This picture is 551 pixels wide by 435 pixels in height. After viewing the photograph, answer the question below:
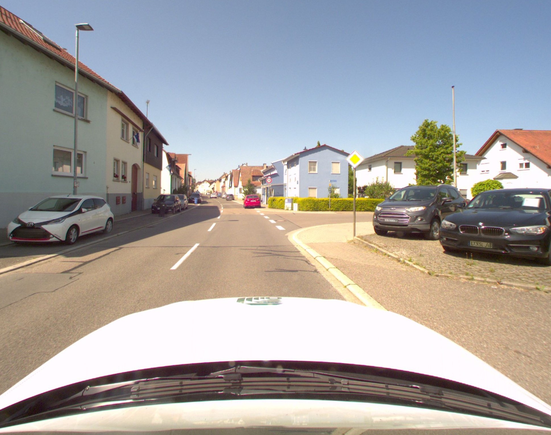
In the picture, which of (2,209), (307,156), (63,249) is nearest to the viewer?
(63,249)

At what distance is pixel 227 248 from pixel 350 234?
4991mm

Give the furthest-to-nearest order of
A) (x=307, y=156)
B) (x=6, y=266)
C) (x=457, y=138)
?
(x=307, y=156), (x=457, y=138), (x=6, y=266)

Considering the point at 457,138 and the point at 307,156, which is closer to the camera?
the point at 457,138

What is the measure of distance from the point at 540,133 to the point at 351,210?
31977mm

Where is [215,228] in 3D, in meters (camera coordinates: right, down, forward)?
(-2.85, 0.46, 12.74)

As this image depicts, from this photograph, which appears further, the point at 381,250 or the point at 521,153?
the point at 521,153

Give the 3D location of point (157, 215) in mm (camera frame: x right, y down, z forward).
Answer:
(-8208, -146, 18568)

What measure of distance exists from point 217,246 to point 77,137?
33.4 feet

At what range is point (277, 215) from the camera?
67.2 ft

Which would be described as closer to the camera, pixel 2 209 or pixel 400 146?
pixel 2 209

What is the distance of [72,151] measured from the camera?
12521 millimetres

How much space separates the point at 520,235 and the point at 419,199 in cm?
491

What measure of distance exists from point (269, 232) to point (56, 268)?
702 centimetres

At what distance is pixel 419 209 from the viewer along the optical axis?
8145mm

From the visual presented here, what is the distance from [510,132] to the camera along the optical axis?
37.2 meters

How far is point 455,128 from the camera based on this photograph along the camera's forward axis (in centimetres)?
1333

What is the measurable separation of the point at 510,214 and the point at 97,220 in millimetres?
11438

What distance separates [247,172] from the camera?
6223 cm

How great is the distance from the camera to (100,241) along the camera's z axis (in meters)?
8.97

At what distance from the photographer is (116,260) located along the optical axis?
251 inches

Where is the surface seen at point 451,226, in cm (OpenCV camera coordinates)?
(373, 17, 628)

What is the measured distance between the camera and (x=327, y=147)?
2947cm
